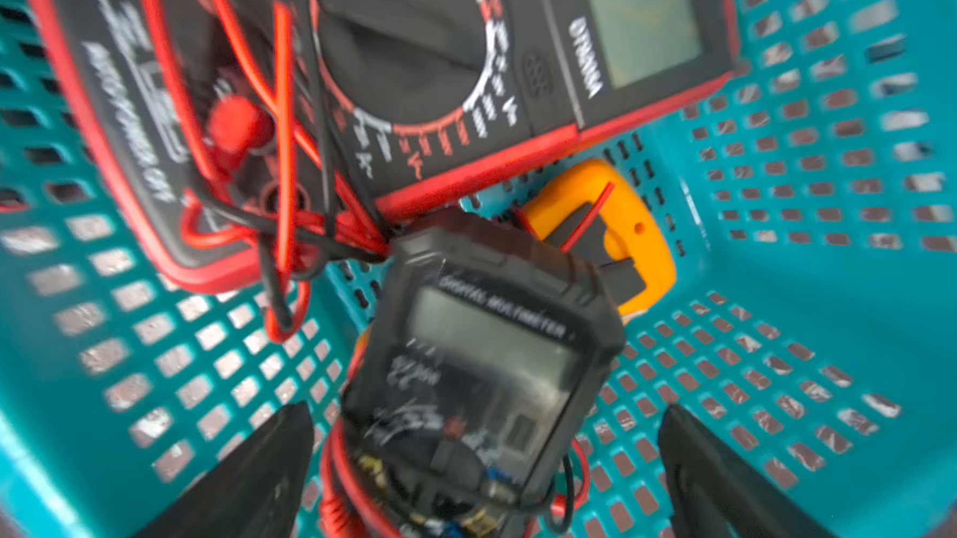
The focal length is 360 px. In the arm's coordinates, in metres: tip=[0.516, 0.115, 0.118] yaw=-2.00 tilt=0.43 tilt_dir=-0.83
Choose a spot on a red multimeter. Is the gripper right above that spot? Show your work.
Red multimeter: pixel (419, 37)
Where the gripper would land: (481, 422)
Offset right in the picture ~ -0.016 m
Offset up in the picture ~ 0.093 m
Picture right, in the arm's axes = (cos(yaw), sin(yaw)) = (cos(-2.00), sin(-2.00)) = (-0.416, -0.909)
Picture up, in the arm's axes = (-sin(yaw), cos(yaw)) = (0.909, -0.416)
Move = offset right * picture right + offset up * picture up = -0.016 * (-0.416, -0.909) + 0.093 * (0.909, -0.416) = (0.091, -0.024) m
Goal = tip + move = (0.516, 0.115) + (0.091, -0.024) = (0.607, 0.091) m
Distance to move = sqrt(0.091**2 + (-0.024)**2) = 0.094 m
Lined up (within 0.02 m)? 0.094 >= 0.02, so no
